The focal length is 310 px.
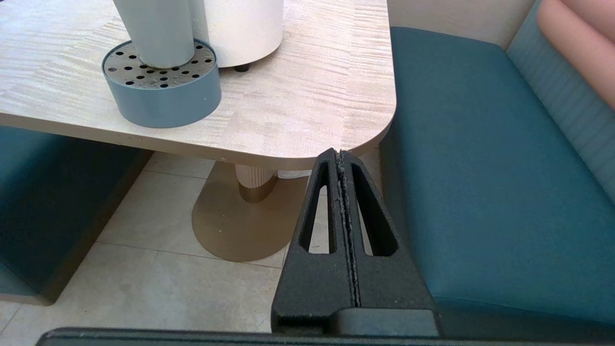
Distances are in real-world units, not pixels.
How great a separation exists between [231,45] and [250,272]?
73.2 centimetres

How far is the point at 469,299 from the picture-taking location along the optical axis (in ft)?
1.878

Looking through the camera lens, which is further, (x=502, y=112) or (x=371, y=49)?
(x=502, y=112)

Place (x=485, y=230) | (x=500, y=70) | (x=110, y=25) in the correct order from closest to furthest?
(x=110, y=25), (x=485, y=230), (x=500, y=70)

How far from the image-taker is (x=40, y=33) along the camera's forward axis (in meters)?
0.453

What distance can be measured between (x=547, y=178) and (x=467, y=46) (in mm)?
710

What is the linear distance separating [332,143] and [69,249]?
2.938ft

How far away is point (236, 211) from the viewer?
1.084 m

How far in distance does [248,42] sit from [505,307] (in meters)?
0.639

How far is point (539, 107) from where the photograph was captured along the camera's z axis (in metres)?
0.990

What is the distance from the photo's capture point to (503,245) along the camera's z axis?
2.074 feet

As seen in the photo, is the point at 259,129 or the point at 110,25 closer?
the point at 259,129

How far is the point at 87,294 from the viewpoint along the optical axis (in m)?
0.869

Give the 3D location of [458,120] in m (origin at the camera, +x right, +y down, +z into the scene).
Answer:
(0.439, -0.161, 0.907)

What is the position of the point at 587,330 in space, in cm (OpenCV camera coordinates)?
(53.1, 29.9, 58.1)

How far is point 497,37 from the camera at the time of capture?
1298 millimetres

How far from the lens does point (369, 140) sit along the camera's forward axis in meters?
0.350

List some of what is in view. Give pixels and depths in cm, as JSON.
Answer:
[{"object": "cup", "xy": [156, 29], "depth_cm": 29.7}]
